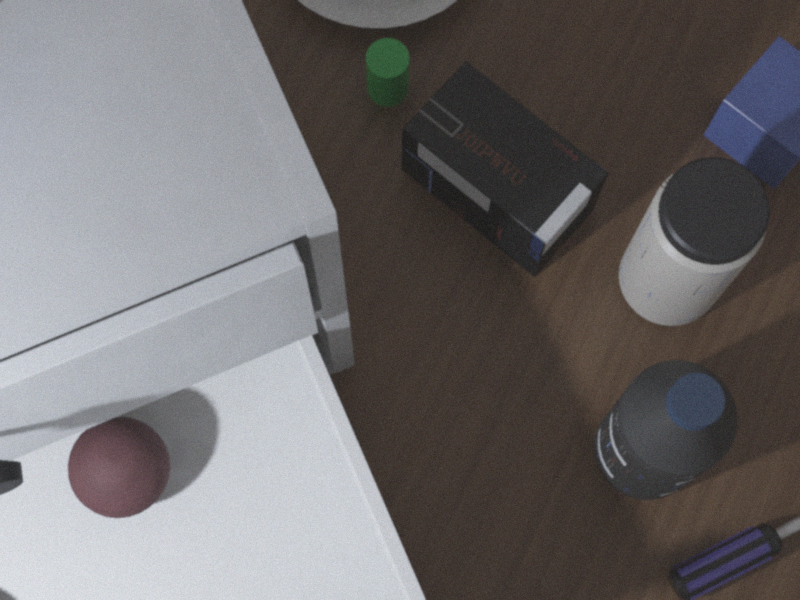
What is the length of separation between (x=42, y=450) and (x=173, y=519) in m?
0.098

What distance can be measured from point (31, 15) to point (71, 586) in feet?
1.266

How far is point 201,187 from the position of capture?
636 millimetres

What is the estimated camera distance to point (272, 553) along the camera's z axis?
883 mm

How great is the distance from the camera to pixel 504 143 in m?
0.897

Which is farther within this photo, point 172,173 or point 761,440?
point 761,440

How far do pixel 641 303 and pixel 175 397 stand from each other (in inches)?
12.34

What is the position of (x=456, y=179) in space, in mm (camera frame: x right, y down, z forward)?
(37, -78, 903)

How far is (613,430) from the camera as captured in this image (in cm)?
83.8

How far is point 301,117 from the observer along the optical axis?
98.2 cm

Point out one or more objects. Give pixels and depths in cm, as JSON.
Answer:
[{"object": "block", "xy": [763, 115], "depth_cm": 91.7}, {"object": "ball", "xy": [119, 467], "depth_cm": 83.5}]

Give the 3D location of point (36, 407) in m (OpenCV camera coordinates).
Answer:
(-0.178, 0.053, 0.678)

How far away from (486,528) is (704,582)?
14.2cm

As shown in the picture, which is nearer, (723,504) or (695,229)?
(695,229)

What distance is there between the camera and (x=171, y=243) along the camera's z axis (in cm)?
62.8

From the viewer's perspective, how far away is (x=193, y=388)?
2.990 ft

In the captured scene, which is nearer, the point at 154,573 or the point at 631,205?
the point at 154,573

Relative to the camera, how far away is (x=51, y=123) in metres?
0.644
